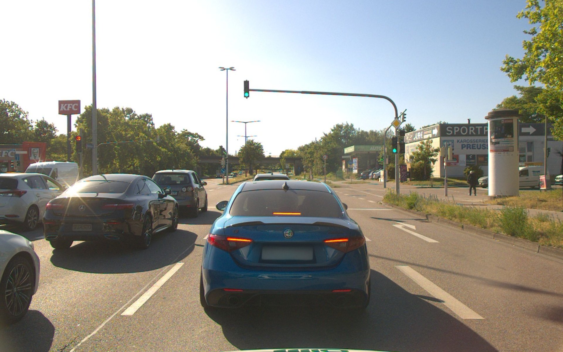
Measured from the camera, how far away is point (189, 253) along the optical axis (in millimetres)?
8969

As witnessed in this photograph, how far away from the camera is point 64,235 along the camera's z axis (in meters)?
8.46

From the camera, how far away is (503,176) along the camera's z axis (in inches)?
885

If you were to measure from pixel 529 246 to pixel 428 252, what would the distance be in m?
2.51

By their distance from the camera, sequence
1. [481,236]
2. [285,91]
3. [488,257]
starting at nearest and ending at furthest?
1. [488,257]
2. [481,236]
3. [285,91]

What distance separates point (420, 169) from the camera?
179 ft

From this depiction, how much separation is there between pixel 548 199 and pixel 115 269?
17.0m

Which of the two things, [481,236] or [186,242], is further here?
[481,236]

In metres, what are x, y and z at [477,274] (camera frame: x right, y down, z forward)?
(3.04, 1.53, 7.53)

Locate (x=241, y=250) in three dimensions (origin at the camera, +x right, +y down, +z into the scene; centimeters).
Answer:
(-43, 72, 461)

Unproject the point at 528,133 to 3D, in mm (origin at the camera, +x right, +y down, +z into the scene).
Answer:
(28523, -4459, 55619)

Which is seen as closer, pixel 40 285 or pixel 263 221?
pixel 263 221

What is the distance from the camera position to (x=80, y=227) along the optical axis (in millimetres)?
8520

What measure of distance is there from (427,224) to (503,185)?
9.54 m

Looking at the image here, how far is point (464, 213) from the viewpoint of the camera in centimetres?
1464

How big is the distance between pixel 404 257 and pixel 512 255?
2.24 metres

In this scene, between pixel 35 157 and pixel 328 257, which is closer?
pixel 328 257

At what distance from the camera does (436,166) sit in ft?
187

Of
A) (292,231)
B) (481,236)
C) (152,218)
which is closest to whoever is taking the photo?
(292,231)

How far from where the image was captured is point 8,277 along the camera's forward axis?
15.3 feet

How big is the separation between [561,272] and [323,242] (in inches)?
205

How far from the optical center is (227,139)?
6128 cm

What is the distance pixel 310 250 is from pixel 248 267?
2.01ft
